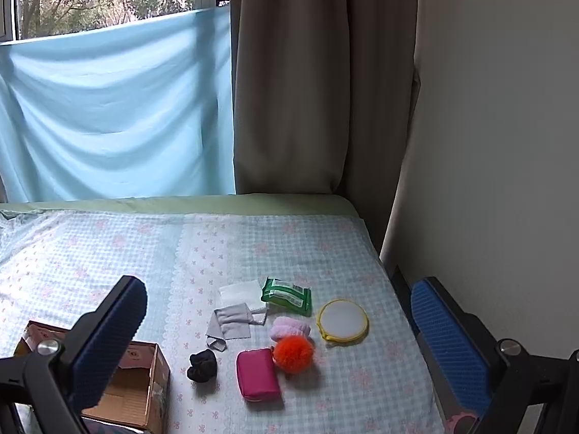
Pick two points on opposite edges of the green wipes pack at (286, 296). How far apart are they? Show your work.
Physical size ≈ 12.0 cm
Edges: (261, 289), (312, 304)
Apparent size = √((312 − 261)² + (304 − 289)²) = 53 px
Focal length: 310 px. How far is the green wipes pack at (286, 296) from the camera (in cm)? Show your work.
Depth = focal length × physical size ÷ apparent size = 310 × 12.0 ÷ 53 = 70.2 cm
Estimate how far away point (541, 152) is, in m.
0.411
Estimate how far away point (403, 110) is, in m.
0.897
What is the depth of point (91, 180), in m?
1.225
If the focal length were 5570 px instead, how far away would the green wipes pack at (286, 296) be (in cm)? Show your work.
Depth = focal length × physical size ÷ apparent size = 5570 × 12.0 ÷ 53 = 1261.1 cm
